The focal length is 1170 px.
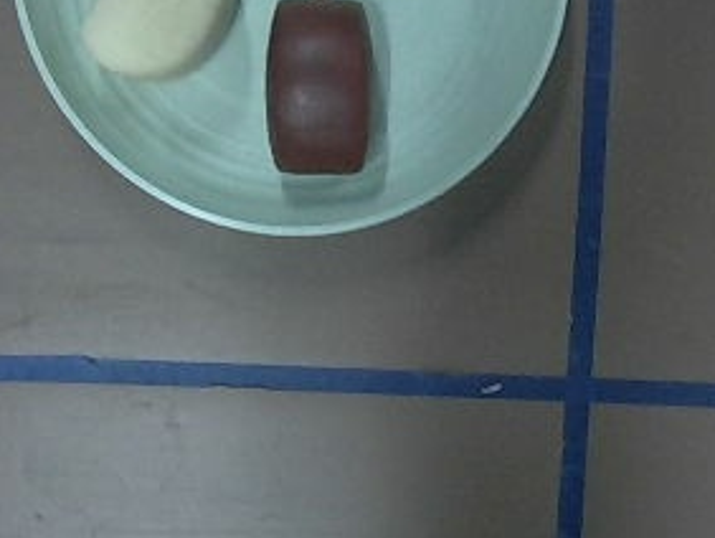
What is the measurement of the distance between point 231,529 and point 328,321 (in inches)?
3.58

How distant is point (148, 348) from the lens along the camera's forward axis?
0.46 meters

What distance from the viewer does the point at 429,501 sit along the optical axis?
0.46 meters

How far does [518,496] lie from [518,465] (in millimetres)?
12

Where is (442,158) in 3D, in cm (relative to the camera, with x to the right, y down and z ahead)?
(3.2, -4.1, 44.1)

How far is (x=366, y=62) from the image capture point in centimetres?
41.7

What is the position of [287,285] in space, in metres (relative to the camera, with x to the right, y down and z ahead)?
(-0.027, 0.006, 0.456)

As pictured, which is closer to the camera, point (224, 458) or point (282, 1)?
point (282, 1)

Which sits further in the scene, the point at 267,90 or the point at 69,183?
the point at 69,183

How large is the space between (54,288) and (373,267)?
0.12 meters

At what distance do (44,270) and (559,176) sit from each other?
0.661 feet

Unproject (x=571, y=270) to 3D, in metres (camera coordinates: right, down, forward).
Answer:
(0.084, 0.001, 0.457)

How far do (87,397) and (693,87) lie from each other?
0.26 meters

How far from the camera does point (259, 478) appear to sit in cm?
46.0

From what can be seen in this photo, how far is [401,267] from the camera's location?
456 millimetres

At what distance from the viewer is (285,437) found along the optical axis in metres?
0.46

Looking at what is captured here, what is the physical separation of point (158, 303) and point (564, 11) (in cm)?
18.7

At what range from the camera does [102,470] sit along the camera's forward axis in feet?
1.51

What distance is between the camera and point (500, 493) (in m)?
0.46

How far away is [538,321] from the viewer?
0.46 m

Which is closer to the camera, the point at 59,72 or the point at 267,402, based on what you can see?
the point at 59,72
